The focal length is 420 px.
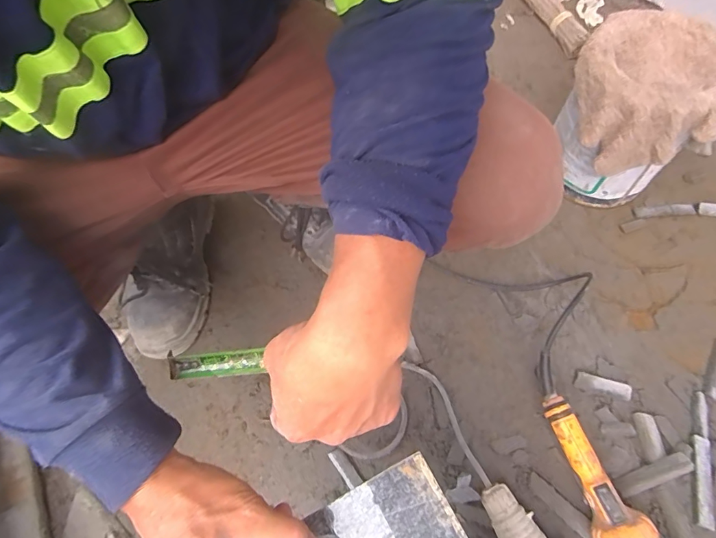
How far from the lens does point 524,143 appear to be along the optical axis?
283mm

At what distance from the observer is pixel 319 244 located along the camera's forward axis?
2.000 ft

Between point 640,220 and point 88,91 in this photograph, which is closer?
point 88,91

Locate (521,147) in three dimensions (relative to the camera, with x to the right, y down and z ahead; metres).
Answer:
(0.111, -0.082, 0.283)

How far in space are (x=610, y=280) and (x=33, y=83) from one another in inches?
26.30

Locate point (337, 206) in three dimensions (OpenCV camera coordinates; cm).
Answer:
(-1.2, -3.8, 25.2)

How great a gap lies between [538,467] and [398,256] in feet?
1.37

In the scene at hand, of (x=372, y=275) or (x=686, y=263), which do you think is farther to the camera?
(x=686, y=263)

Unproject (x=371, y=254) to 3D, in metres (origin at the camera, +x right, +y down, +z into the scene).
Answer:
(0.008, -0.008, 0.235)

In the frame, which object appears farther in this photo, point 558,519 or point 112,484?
point 558,519

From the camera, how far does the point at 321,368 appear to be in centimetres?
24.1

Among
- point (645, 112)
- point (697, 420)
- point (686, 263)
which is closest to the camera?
point (645, 112)

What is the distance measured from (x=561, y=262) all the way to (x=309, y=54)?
46.6 centimetres

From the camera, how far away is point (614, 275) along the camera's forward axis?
603mm

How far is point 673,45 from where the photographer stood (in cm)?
53.8

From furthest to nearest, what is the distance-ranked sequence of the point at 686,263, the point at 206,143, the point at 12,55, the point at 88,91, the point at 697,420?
the point at 686,263 → the point at 697,420 → the point at 206,143 → the point at 88,91 → the point at 12,55

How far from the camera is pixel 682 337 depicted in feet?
1.87

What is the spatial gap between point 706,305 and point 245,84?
664mm

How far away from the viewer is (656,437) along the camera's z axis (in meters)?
0.51

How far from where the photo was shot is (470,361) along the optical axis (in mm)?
570

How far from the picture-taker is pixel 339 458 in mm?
535

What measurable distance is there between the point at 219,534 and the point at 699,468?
537mm

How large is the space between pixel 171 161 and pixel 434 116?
246 mm
